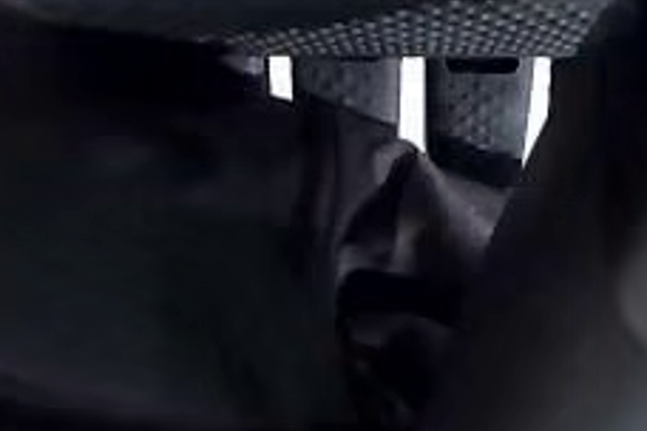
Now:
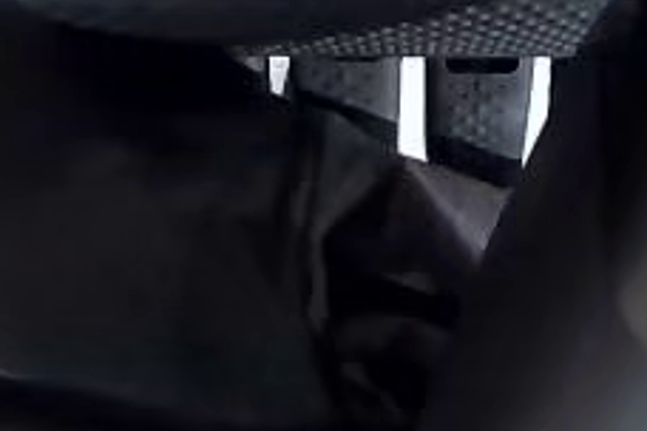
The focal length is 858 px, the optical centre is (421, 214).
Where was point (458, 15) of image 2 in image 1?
on the gripper
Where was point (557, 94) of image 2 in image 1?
on the gripper
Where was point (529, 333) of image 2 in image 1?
on the gripper
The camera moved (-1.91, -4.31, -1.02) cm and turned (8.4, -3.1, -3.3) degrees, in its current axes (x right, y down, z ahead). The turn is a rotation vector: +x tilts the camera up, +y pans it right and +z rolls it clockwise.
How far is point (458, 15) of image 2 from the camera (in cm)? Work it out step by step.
Match in image 1: it moves with the camera, so can't triangulate
Estimated depth ≈ 7.7 cm
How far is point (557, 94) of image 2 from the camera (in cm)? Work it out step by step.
Match in image 1: it moves with the camera, so can't triangulate
Estimated depth ≈ 6.8 cm
